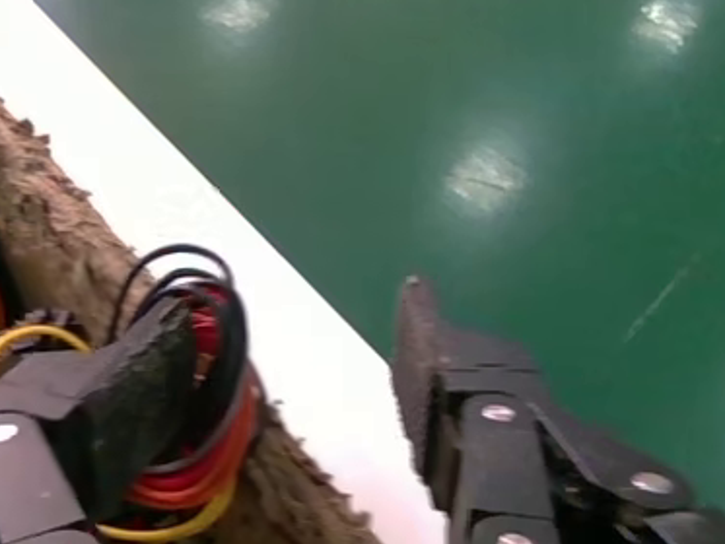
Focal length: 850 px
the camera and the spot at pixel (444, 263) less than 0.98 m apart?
Nope.

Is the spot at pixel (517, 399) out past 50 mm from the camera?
Yep.

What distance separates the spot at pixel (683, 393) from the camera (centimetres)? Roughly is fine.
126 cm.

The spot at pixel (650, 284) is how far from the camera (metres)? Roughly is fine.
1.38 m.

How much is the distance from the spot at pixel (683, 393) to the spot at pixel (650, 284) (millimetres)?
193 mm.

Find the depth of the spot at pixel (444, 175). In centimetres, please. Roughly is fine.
150 cm.

